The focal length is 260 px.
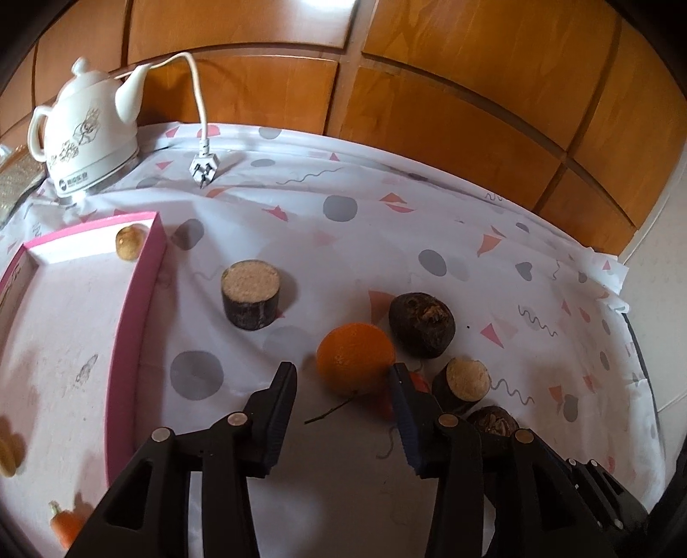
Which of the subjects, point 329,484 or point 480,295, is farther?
point 480,295

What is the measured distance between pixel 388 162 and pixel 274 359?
0.309 metres

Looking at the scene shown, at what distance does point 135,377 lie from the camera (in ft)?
0.346

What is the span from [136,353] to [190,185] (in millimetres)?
200

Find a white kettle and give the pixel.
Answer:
(86, 137)

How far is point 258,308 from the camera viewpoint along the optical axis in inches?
5.41

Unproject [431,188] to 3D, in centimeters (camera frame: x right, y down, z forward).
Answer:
(12.4, -15.1, 32.4)

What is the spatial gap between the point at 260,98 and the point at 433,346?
1.226 ft

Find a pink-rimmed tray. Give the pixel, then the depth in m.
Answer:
(132, 326), 0.110 m

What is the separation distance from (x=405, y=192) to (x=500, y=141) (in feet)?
0.634

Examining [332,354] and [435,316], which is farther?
[435,316]

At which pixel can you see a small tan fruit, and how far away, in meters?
(128, 242), 0.140 meters

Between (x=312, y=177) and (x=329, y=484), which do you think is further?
(x=312, y=177)

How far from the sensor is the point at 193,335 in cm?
13.5

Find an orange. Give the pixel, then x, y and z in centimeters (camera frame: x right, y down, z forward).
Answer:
[356, 358], at (0.7, 2.7, 11.6)

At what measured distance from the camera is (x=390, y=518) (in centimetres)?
9.9

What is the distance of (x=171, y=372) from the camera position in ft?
0.385

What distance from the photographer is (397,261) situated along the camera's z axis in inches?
8.80

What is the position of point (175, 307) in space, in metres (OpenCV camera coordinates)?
(-0.104, 0.006, 0.142)

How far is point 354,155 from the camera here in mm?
317

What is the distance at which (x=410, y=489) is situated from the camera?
0.364 ft
